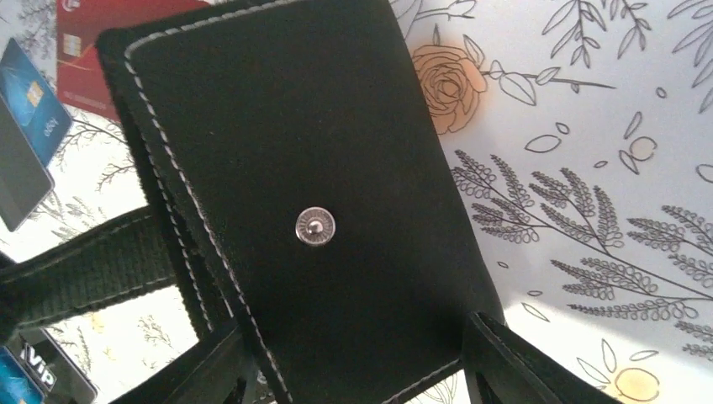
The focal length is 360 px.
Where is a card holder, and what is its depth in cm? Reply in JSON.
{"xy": [266, 90], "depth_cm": 7.6}
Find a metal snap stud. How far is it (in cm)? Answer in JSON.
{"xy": [315, 226], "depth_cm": 8.1}
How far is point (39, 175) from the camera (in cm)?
18.4
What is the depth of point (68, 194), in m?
0.180
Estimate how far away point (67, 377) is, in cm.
20.9
